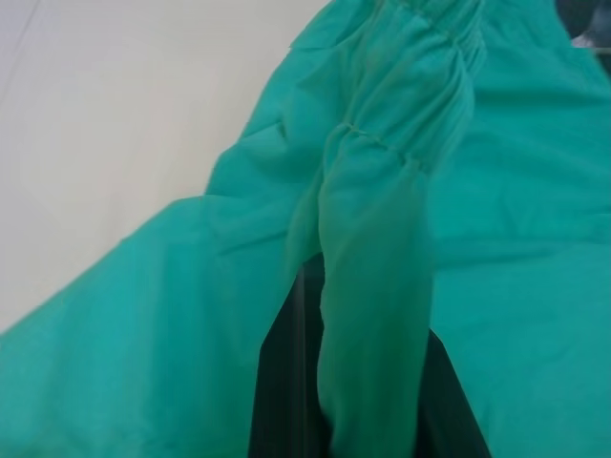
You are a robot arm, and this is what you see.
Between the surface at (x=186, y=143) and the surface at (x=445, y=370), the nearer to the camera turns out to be the surface at (x=445, y=370).
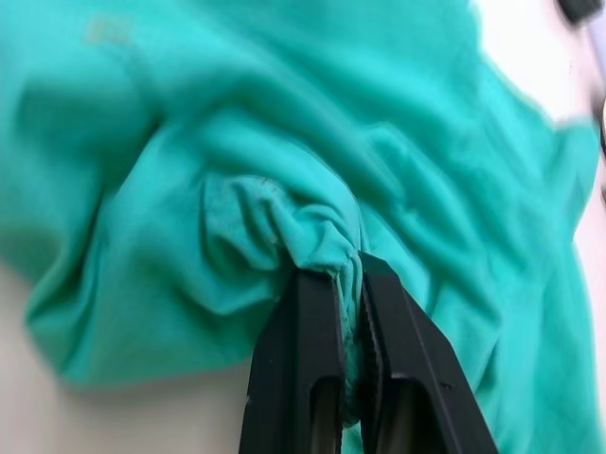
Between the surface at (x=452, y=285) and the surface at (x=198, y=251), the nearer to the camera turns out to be the surface at (x=198, y=251).
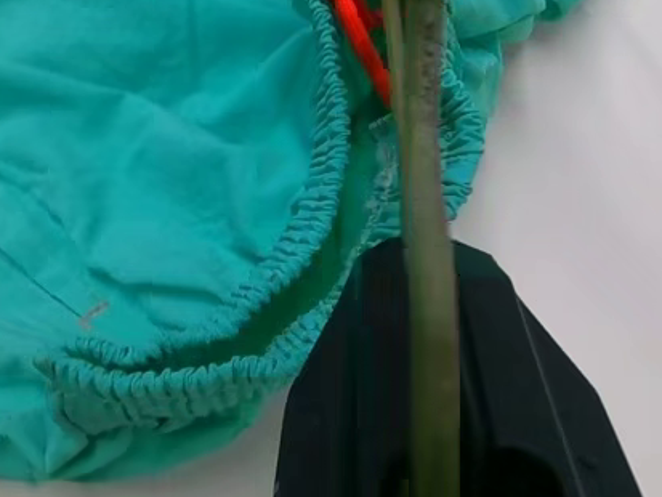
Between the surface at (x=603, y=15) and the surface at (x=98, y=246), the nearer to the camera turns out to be the surface at (x=98, y=246).
